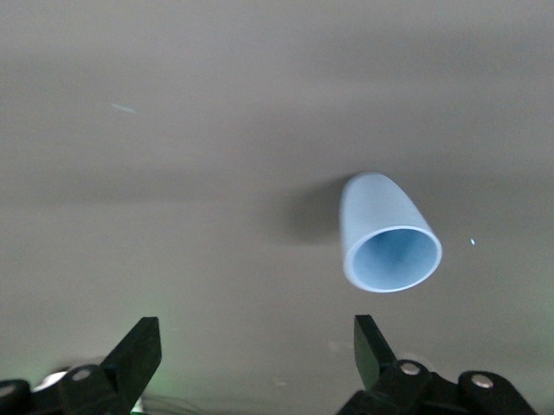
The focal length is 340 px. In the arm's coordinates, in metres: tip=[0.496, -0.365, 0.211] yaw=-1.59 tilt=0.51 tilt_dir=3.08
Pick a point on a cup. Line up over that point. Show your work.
Cup: at (374, 226)
Going straight down, the gripper lands at: (273, 153)
Error right in the image: about 0.081 m
Error up in the image: about -0.014 m
Image right, in the arm's axes = (cos(yaw), sin(yaw)) = (cos(-1.59), sin(-1.59)) = (-0.019, -1.000)
Image up, in the arm's axes = (-sin(yaw), cos(yaw)) = (1.000, -0.019)
Move = error right * image right + error up * image up = 0.081 * (-0.019, -1.000) + (-0.014) * (1.000, -0.019) = (-0.016, -0.081) m
Target = tip + move = (0.496, -0.365) + (-0.016, -0.081) = (0.480, -0.446) m
Distance to move = sqrt((-0.016)^2 + (-0.081)^2) = 0.083 m
Already lined up (within 0.02 m)? 0.083 >= 0.02, so no
